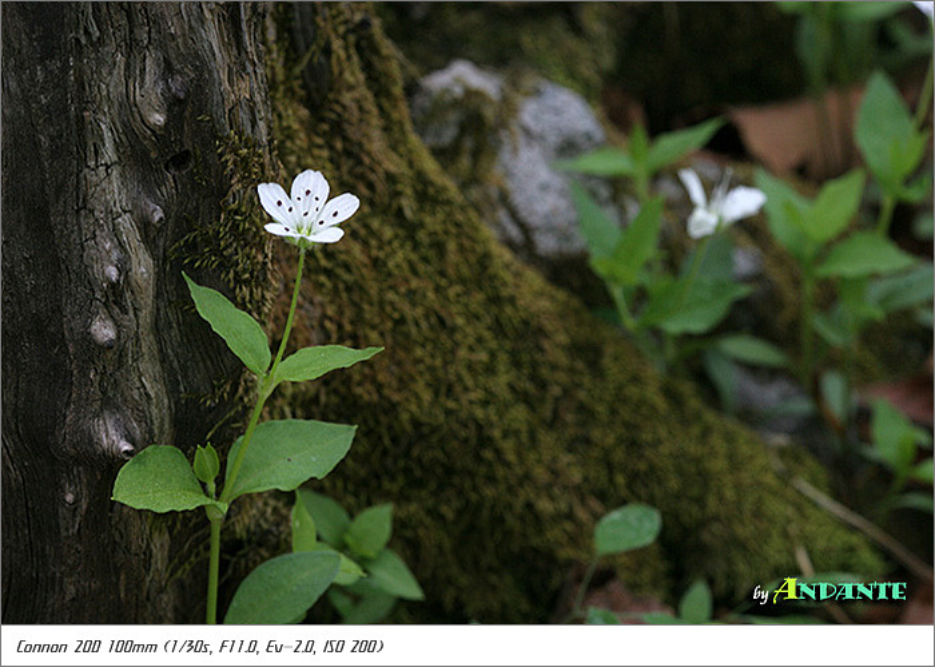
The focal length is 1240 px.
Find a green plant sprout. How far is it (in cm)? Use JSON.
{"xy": [266, 439], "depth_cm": 22.9}
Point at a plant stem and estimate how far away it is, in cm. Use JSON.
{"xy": [241, 455], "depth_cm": 22.2}
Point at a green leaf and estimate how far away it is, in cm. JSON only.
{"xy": [289, 455], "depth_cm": 22.7}
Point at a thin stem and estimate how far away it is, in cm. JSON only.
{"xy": [266, 385], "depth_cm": 21.8}
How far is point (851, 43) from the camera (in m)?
0.429
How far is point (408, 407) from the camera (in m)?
0.281
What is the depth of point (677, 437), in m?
0.327
